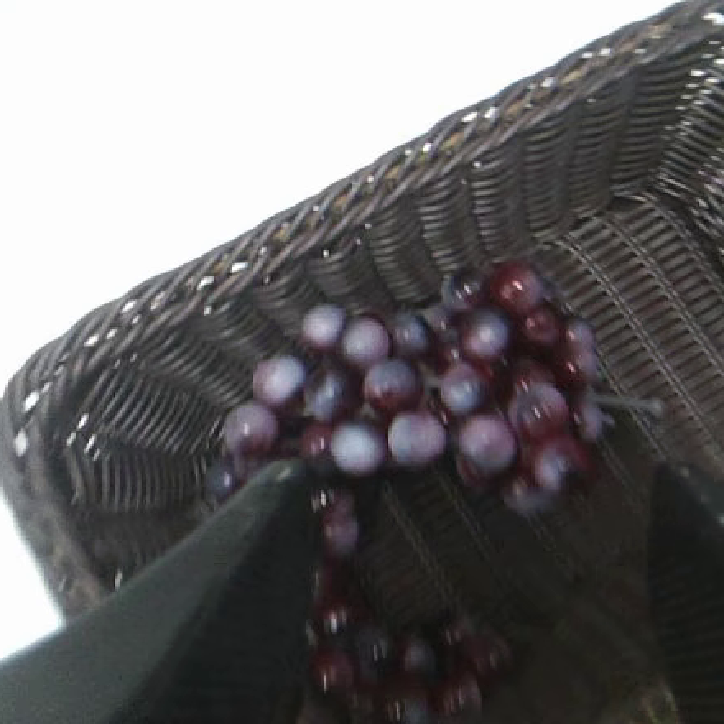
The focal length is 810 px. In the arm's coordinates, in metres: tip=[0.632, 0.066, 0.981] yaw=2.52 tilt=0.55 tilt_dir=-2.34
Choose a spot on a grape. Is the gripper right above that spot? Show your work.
Grape: pixel (415, 435)
Going straight down, the gripper lands at: (423, 478)
Offset right in the image ≈ -0.006 m
Offset up in the image ≈ 0.017 m
Image right, in the arm's axes = (cos(yaw), sin(yaw)) = (cos(2.52), sin(2.52)) = (-0.813, 0.582)
Image up, in the arm's axes = (-sin(yaw), cos(yaw)) = (-0.582, -0.813)
Move = offset right × image right + offset up × image up = -0.006 × (-0.813, 0.582) + 0.017 × (-0.582, -0.813) = (-0.005, -0.017) m
New position = tip + move = (0.632, 0.066) + (-0.005, -0.017) = (0.627, 0.049) m
Length of the move = √((-0.005)² + (-0.017)²) = 0.018 m
Lined up (within 0.02 m)? 0.018 < 0.02, so yes
